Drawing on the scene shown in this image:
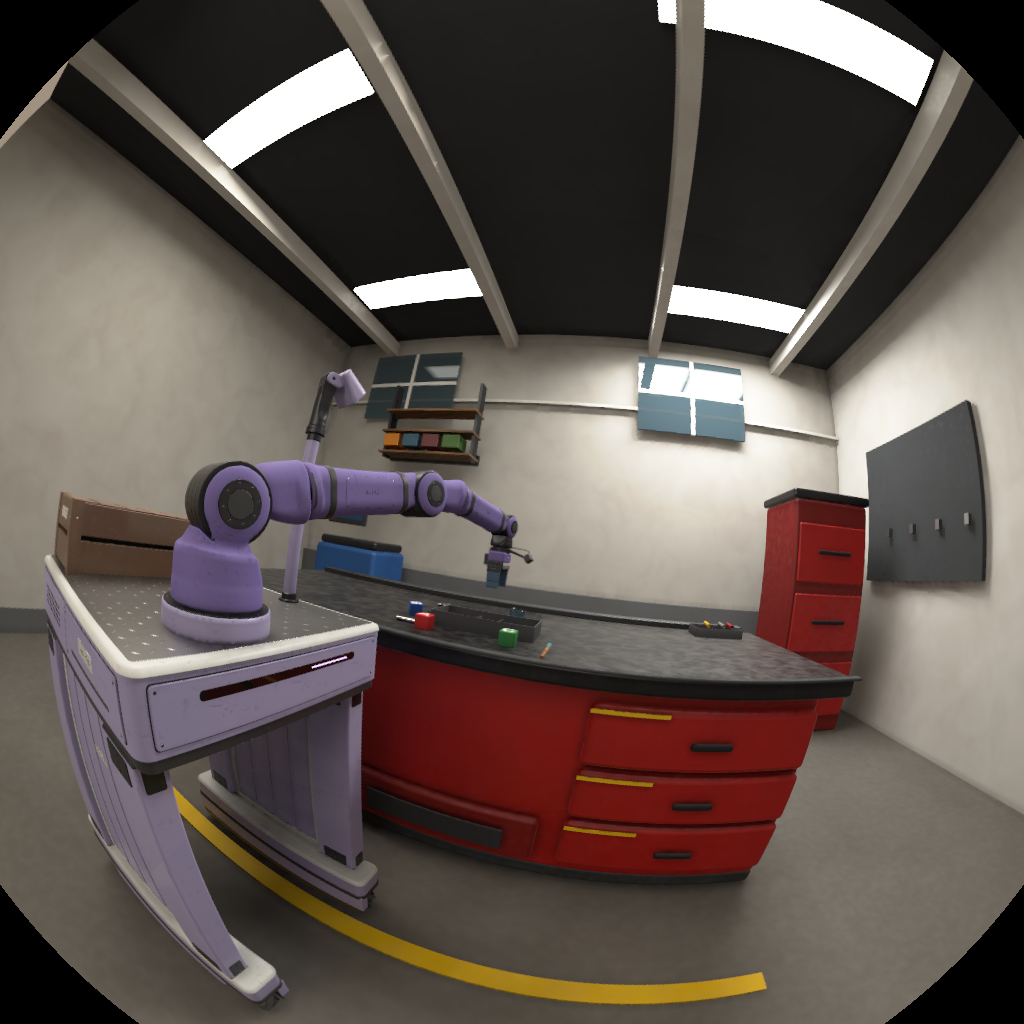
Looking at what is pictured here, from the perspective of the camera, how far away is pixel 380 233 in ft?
7.94

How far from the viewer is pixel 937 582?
1411 mm

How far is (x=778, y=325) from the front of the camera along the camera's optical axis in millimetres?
2668

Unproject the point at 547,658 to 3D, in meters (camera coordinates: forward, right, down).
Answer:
(0.940, 0.092, 0.381)

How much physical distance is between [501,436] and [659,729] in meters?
3.26

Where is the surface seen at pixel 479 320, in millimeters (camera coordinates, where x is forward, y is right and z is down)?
(3714, -347, -2042)

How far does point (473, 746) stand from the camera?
1006 mm

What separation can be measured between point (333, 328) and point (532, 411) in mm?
2710

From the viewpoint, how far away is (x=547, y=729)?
0.97 metres

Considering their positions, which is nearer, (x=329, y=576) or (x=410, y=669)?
(x=410, y=669)

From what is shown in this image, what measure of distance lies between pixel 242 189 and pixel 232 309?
1.26m

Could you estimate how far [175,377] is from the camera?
7.092ft

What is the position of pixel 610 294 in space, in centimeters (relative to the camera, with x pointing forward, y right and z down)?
(298.4, 88.9, -196.3)

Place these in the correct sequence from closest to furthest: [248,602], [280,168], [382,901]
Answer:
[248,602]
[382,901]
[280,168]

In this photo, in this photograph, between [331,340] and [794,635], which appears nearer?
[794,635]

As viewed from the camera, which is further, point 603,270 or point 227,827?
point 603,270

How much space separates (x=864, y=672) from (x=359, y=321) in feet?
19.36

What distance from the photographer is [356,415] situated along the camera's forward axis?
4.25m

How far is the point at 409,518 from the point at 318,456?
59.88 inches

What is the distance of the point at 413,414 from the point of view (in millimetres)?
3769

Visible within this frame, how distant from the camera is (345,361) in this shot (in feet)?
14.45

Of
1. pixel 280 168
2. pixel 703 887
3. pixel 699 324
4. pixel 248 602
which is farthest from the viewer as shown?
pixel 699 324

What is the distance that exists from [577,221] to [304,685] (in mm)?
3028
